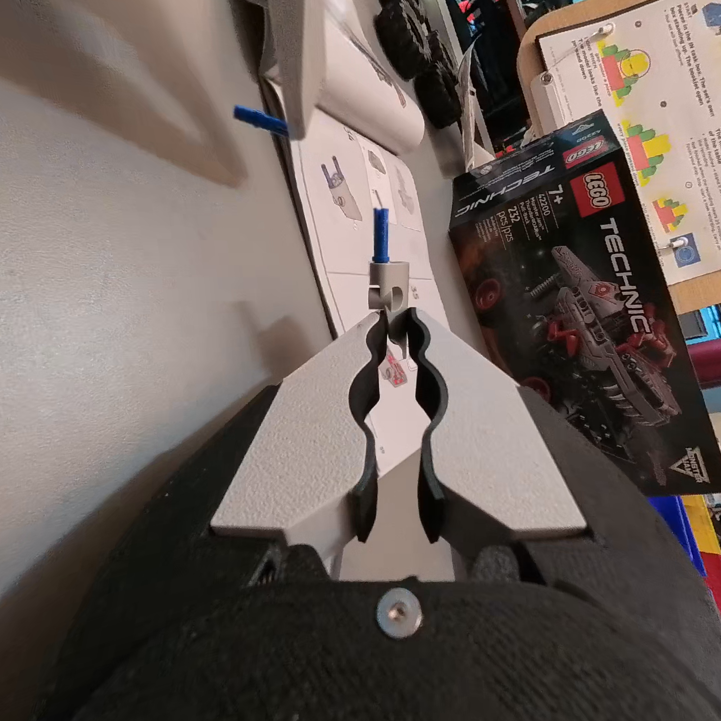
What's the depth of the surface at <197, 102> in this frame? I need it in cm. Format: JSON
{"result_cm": 15.1}
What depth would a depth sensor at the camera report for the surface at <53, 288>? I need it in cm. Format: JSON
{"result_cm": 10.3}
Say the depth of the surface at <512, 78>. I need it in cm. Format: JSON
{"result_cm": 161.1}
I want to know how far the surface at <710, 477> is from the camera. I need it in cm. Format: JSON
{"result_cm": 26.0}
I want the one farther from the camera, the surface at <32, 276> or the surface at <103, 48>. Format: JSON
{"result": "surface at <103, 48>"}
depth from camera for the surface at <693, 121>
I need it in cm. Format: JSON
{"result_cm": 34.8}
